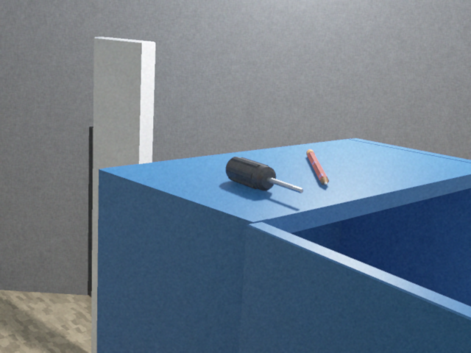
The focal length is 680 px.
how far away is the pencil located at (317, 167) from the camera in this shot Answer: 64.3 cm
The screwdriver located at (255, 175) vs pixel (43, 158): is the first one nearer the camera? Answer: Yes
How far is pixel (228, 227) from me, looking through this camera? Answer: 49.7 cm
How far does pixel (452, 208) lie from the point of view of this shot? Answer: 77.7 cm
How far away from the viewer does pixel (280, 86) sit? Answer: 334.8 cm
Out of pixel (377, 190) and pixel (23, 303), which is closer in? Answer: Pixel (377, 190)
